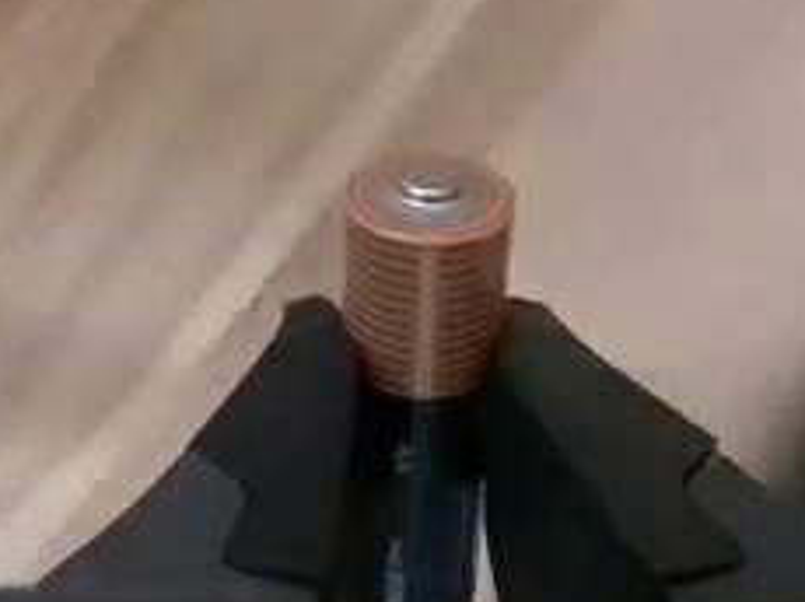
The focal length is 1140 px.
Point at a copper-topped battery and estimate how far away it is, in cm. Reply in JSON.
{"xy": [432, 197], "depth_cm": 9.9}
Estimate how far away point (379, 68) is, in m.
0.141
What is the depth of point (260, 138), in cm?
14.2
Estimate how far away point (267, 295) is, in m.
0.150
